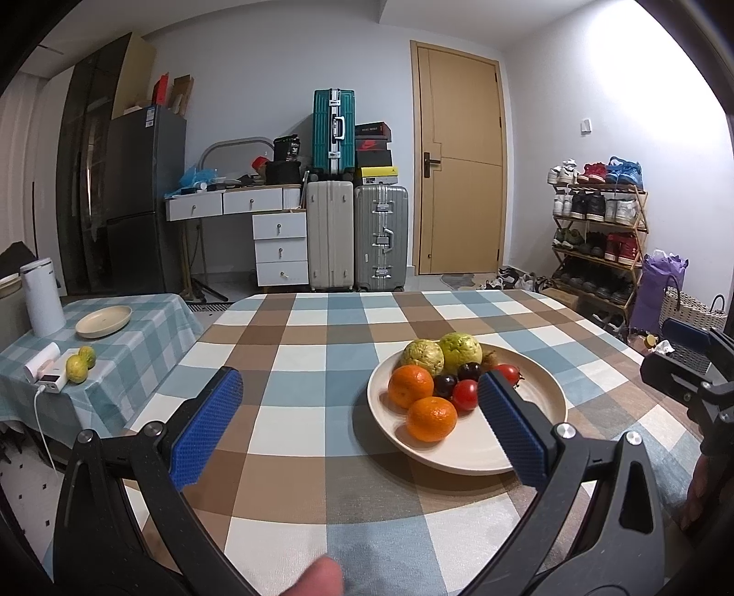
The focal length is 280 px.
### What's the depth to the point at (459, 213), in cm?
266.9 cm.

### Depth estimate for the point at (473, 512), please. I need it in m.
0.158 m.

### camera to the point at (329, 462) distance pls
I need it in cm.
22.2 cm.

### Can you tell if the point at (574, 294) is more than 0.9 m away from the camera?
Yes.

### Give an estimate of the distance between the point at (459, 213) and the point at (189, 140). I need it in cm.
279.6 cm.

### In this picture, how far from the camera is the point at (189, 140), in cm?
207.5 cm.

